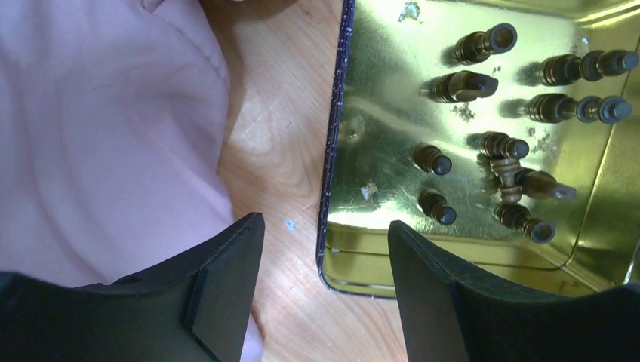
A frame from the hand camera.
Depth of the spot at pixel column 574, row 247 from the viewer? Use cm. around 21.2 cm
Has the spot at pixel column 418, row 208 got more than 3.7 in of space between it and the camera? yes
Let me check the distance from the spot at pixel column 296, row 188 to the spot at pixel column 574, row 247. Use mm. around 187 mm
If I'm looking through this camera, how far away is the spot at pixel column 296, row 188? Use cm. around 20.3 cm
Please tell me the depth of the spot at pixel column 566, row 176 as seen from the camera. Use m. around 0.205 m
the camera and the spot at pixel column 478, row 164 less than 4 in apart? no
